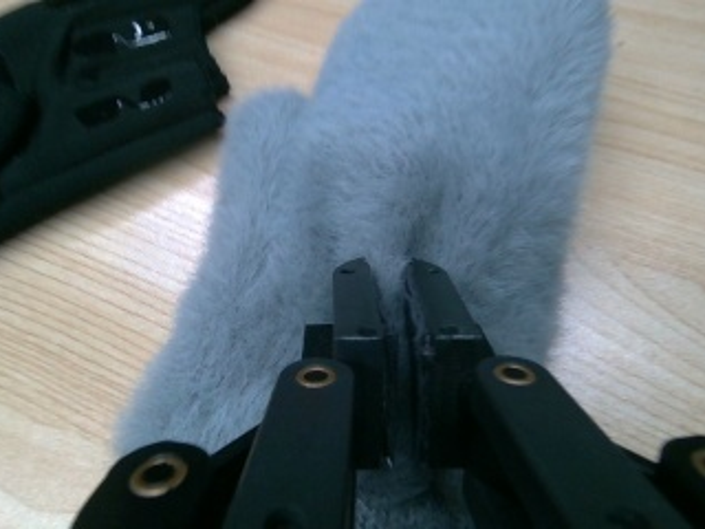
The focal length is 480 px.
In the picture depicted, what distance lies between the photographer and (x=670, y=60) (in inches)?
6.39

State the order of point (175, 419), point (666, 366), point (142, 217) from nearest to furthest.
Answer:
point (175, 419)
point (666, 366)
point (142, 217)

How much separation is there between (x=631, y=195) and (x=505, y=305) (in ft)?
0.212

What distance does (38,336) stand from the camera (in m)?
0.131

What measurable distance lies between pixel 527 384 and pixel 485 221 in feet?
0.195

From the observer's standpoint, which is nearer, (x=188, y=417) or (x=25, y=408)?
(x=188, y=417)

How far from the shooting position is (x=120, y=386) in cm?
12.4

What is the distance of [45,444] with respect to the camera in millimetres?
119

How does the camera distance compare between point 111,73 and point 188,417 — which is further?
point 111,73

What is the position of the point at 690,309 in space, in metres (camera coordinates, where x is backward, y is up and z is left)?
(-0.127, -0.012, -0.089)

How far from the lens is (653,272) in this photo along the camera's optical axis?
13.2 centimetres

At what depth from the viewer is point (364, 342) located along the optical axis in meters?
0.075

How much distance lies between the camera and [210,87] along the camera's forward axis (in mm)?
148

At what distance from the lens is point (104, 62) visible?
0.152 m

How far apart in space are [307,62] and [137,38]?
2.24 inches

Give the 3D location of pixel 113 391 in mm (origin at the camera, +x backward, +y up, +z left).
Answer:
(-124, -33, 62)

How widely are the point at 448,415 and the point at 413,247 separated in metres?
0.050

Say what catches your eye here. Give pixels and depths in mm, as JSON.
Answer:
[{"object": "table", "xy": [45, 331], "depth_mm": 131}, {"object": "grey mitten", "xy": [430, 166], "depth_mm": 124}, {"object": "black glove", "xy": [20, 122], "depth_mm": 145}]
